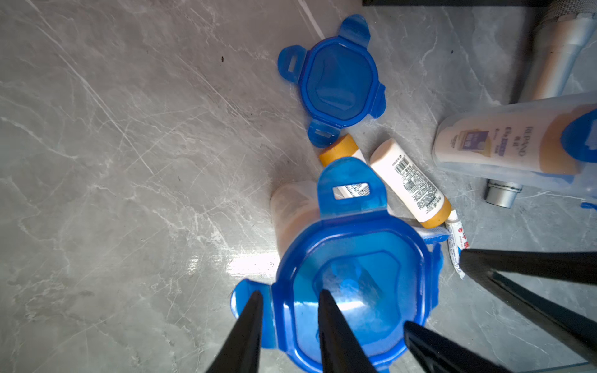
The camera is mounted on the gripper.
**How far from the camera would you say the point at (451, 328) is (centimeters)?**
32.1 centimeters

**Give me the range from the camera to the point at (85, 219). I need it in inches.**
8.1 inches

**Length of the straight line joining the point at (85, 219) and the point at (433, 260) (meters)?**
0.296 meters

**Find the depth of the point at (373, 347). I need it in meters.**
0.108 meters

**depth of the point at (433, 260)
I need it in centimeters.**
11.0 centimeters

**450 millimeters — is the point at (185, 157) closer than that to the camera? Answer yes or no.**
yes

